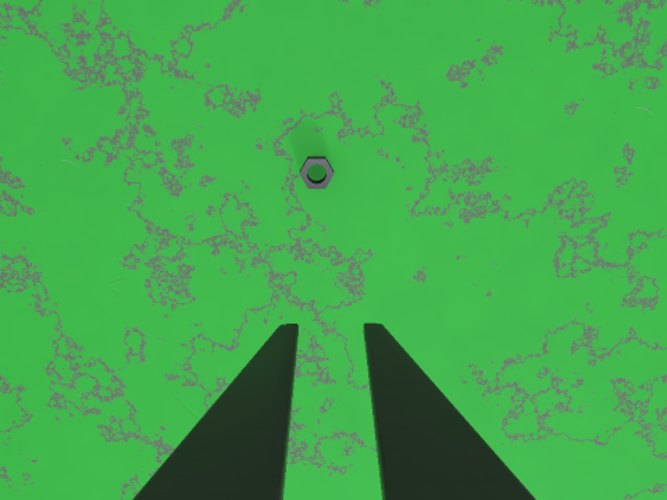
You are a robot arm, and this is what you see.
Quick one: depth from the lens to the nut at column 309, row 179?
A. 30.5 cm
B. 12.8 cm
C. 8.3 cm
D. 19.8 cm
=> A
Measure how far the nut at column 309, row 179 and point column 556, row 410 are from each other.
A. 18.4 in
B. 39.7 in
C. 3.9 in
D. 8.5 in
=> D
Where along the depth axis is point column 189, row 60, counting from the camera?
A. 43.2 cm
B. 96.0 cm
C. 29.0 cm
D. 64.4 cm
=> C
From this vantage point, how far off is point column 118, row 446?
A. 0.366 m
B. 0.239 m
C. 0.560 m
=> A
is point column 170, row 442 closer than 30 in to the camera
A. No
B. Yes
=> B
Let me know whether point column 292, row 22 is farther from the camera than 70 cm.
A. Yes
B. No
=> B
